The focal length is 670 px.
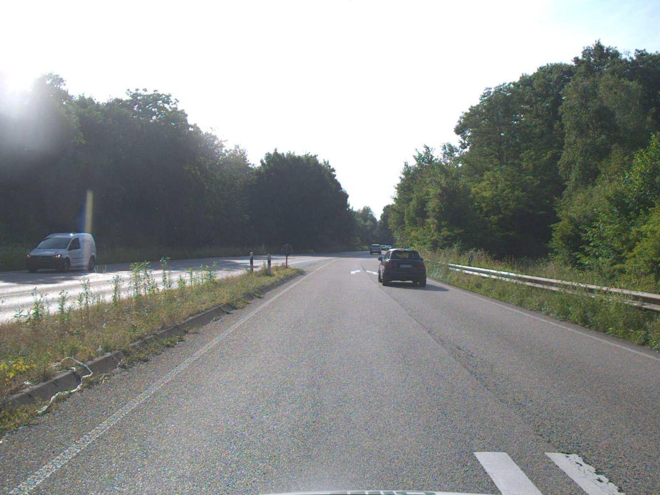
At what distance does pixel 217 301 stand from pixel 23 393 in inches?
374

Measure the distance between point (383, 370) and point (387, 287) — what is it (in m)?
17.4

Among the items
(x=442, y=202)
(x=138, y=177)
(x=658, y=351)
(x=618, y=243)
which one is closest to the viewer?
(x=658, y=351)

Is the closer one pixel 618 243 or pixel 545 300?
pixel 545 300

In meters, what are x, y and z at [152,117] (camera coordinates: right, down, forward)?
(-15.58, -10.83, 58.73)

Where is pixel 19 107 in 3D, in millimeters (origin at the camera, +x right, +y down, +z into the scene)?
(-20409, -8796, 44309)

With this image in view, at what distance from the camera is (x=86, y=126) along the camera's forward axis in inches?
2007

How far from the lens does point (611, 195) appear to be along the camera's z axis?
29.9 m

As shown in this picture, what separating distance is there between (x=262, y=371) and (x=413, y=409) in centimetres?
248

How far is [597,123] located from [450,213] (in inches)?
488

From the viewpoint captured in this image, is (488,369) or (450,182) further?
(450,182)

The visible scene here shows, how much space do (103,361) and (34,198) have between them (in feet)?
136

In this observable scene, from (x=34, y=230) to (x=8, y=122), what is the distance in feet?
21.6

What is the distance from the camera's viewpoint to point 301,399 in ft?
22.5

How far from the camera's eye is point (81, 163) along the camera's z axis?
50486mm

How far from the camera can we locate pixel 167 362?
8799 millimetres

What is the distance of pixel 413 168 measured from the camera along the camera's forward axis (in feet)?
244

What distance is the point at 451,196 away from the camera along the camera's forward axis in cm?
5254

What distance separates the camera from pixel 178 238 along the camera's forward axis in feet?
245

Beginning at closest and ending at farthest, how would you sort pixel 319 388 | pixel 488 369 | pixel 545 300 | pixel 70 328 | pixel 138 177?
pixel 319 388, pixel 488 369, pixel 70 328, pixel 545 300, pixel 138 177

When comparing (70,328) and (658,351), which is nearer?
(70,328)

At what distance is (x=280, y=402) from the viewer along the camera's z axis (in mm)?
6599

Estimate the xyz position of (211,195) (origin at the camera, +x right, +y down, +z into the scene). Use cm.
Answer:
(-1308, -547, 7427)
